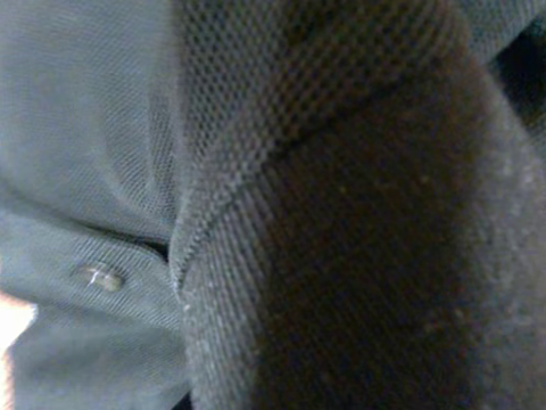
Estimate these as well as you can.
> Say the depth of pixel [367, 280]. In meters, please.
From where the picture was taken, pixel [367, 280] is about 0.060 meters away.
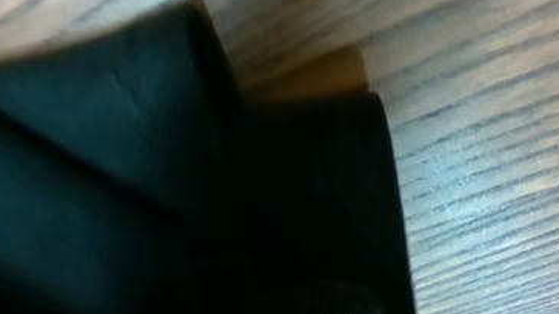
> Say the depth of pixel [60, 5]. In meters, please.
From where the picture was taken, pixel [60, 5] is about 0.131 meters away.
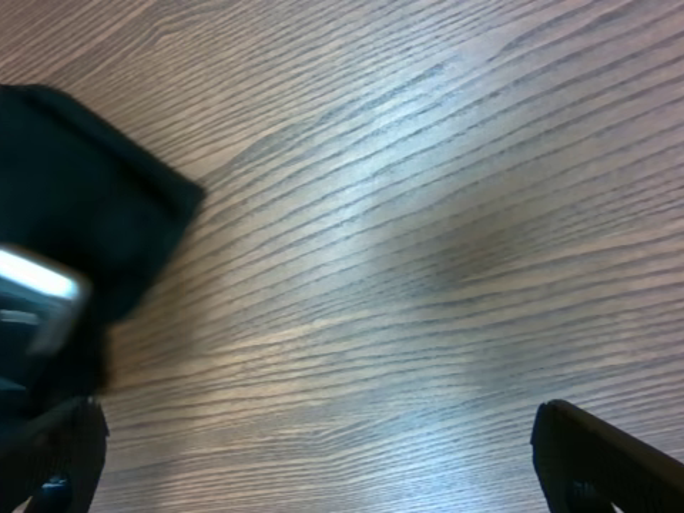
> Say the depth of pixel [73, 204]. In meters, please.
From where the picture was taken, pixel [73, 204] is about 0.296 meters away.
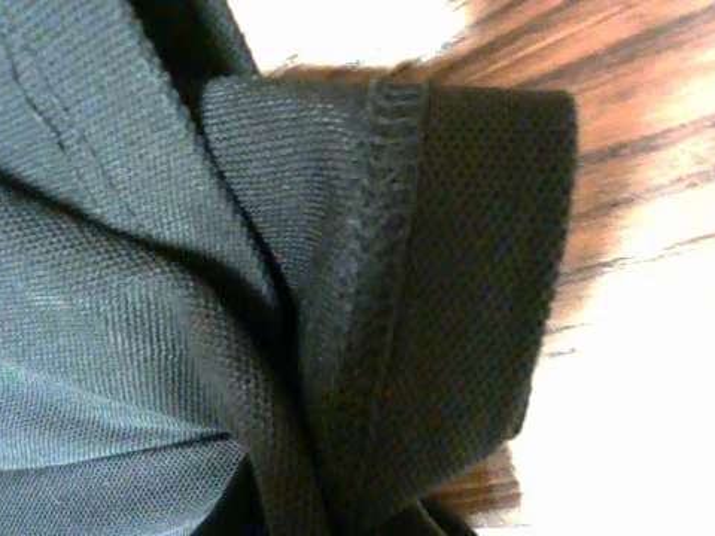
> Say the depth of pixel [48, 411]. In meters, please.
From where the picture was taken, pixel [48, 411] is about 0.101 meters away.
